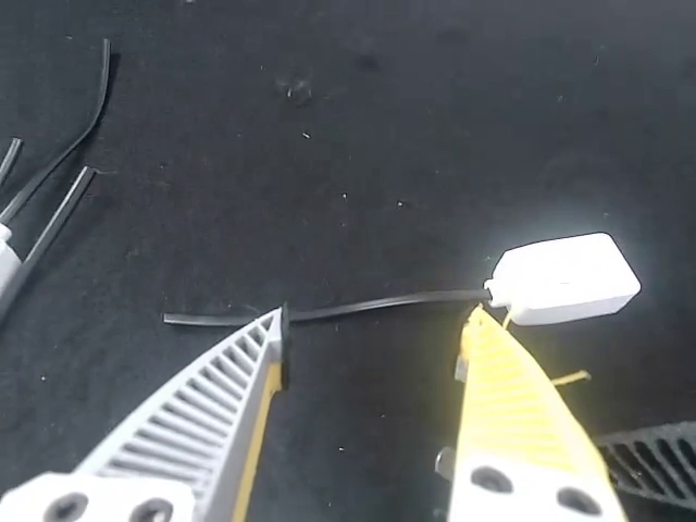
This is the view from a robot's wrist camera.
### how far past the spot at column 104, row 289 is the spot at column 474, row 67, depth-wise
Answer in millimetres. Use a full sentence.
The additional distance from the camera to the spot at column 474, row 67, beyond the spot at column 104, row 289, is 91mm.

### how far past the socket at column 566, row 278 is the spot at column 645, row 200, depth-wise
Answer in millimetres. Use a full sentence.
The additional distance from the camera to the spot at column 645, row 200, beyond the socket at column 566, row 278, is 51mm.

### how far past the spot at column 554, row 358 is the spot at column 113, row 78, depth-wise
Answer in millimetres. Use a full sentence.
The additional distance from the camera to the spot at column 113, row 78, beyond the spot at column 554, row 358, is 89mm.

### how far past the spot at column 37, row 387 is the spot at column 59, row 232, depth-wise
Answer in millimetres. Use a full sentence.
The additional distance from the camera to the spot at column 59, row 232, beyond the spot at column 37, row 387, is 40mm.

